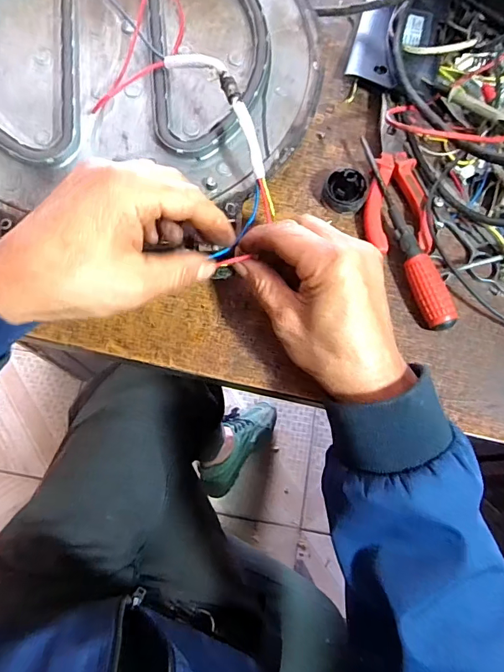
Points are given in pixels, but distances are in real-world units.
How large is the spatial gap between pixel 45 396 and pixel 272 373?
38.89 inches

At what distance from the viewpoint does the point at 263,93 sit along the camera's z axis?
1.152 feet

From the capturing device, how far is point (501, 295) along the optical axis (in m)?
0.34

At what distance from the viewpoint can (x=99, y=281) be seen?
23.3cm

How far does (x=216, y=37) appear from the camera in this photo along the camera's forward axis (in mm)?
363

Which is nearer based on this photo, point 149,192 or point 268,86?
point 149,192

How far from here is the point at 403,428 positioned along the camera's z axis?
0.24 m

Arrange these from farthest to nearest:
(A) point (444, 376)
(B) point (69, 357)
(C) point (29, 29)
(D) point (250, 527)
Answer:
1. (D) point (250, 527)
2. (B) point (69, 357)
3. (C) point (29, 29)
4. (A) point (444, 376)

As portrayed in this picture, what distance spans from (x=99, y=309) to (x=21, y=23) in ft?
0.97

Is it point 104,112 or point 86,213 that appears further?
point 104,112

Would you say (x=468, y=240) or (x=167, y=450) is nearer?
(x=468, y=240)

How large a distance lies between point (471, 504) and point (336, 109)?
0.34 metres

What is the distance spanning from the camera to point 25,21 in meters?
0.36

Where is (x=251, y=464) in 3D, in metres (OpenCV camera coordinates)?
(-0.002, 0.311, 1.052)

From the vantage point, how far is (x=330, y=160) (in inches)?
14.84

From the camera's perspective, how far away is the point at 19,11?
362 millimetres

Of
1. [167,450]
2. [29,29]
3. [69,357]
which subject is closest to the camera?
[29,29]

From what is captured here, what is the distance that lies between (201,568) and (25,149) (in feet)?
1.55

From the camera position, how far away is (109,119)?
34.2 cm

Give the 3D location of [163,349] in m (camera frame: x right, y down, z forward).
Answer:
(-0.066, 0.010, 0.324)

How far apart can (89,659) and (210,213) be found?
0.881ft

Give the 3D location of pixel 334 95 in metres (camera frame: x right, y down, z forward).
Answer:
(0.075, -0.218, 0.395)

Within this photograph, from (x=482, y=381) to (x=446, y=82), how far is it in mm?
267
